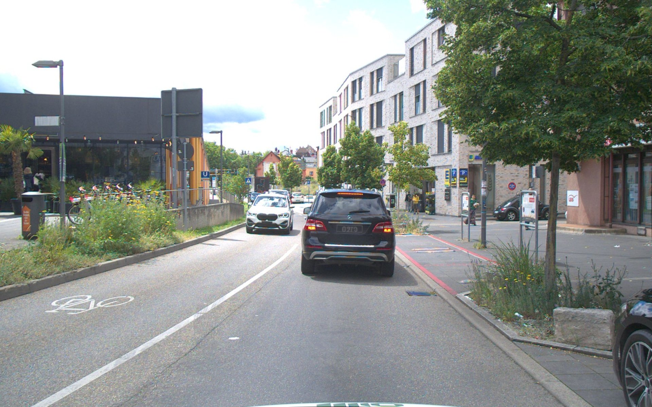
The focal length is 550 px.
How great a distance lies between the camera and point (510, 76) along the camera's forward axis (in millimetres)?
7587

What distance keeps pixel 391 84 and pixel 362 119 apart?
7838 millimetres

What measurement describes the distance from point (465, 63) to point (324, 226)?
4298 millimetres

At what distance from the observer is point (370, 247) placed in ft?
33.6

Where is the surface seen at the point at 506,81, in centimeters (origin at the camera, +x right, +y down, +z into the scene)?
(228, -147, 713)

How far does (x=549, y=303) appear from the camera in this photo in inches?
266

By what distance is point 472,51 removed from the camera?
287 inches

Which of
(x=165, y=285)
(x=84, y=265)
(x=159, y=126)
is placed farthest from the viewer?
(x=159, y=126)

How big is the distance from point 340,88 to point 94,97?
171ft

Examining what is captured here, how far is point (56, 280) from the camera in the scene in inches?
360

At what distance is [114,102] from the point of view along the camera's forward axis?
21894 millimetres

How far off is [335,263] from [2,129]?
53.7 feet

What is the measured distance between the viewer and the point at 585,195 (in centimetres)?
2225

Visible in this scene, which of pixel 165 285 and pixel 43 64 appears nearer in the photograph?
pixel 165 285

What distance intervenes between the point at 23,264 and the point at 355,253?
5699 millimetres

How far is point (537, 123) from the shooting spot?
668 centimetres

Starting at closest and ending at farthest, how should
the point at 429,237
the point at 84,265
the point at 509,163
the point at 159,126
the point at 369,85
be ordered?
the point at 509,163
the point at 84,265
the point at 429,237
the point at 159,126
the point at 369,85

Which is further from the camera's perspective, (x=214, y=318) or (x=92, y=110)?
(x=92, y=110)

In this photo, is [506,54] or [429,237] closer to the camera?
[506,54]

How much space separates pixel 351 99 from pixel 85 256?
178 feet

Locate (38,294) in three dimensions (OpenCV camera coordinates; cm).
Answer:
(-457, 141, 854)

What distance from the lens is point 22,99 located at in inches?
835

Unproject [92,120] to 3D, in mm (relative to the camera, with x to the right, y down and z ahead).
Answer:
(-9457, -3008, 21719)
